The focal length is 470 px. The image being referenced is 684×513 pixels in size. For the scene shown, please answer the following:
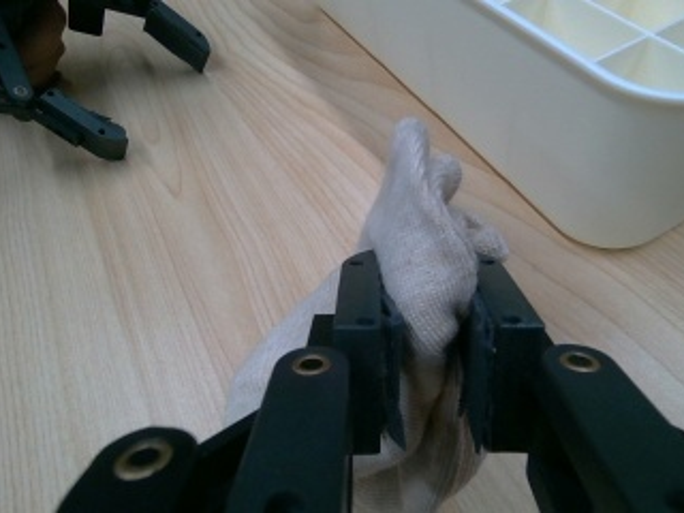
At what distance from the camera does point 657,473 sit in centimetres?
4.4

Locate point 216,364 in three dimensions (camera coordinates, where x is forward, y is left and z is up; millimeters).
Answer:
(179, 46, -41)

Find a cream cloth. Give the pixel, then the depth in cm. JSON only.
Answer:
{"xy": [420, 251], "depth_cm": 8.6}

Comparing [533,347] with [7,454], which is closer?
[533,347]

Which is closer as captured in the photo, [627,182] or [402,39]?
[627,182]

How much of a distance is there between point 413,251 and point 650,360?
11.6 cm

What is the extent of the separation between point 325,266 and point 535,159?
0.306 ft

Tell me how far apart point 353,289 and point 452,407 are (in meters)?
0.031

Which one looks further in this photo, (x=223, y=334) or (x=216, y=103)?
(x=216, y=103)

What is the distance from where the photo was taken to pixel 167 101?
29.0 cm

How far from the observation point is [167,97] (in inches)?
11.53

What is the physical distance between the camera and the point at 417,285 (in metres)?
0.082

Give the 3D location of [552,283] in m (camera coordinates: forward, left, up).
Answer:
(0.171, -0.081, -0.010)

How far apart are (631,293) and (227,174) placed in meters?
0.190

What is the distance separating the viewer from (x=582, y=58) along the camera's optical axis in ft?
0.411

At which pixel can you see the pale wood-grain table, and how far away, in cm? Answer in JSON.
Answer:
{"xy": [122, 281], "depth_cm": 21.2}

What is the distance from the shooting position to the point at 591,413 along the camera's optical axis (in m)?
0.053

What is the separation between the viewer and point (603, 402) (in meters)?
0.055

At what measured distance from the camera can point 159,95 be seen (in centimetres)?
29.6
